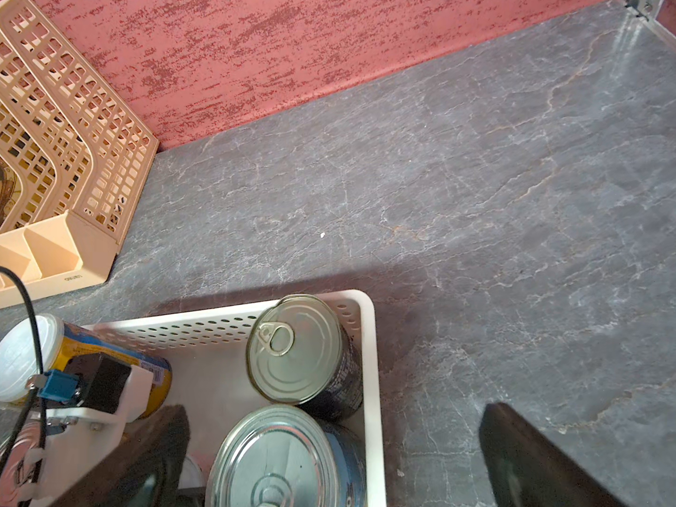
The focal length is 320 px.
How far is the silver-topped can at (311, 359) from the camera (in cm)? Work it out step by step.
True span ≈ 7.2 cm
Edges: (258, 391), (349, 337)
Span in the image = √((349 - 258)² + (391 - 337)²) = 106 px
Distance = focal length × true span / span in the image = 320 × 7.2 / 106 = 21.7 cm
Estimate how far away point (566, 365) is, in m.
0.262
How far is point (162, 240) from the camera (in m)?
0.511
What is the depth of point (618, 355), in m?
0.254
